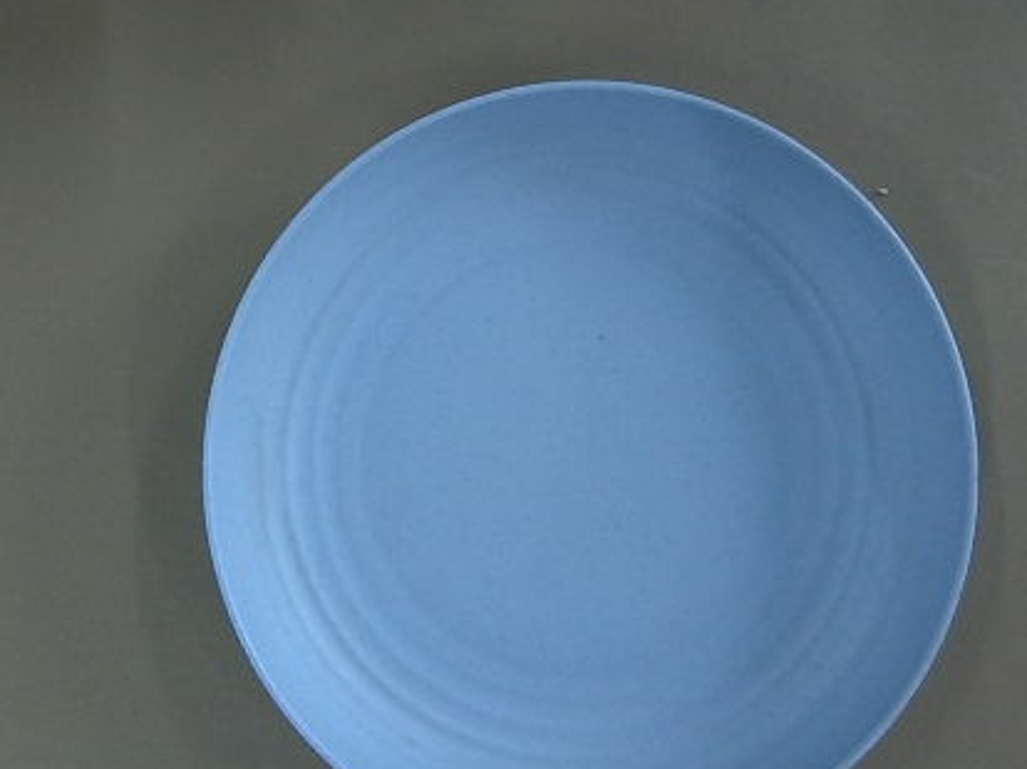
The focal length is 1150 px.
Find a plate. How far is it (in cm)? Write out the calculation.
Position in the image: (594, 472)
Edge pixels: (204, 475), (976, 475)
Size in pixels = 976 - 204 = 772 px
Real size: about 22.9 cm
Depth = focal length * real size / size in pixels = 1150 * 22.9 / 772 = 34.1 cm
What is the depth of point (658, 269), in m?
0.364
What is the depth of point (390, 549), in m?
0.356
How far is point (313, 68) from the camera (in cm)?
36.9
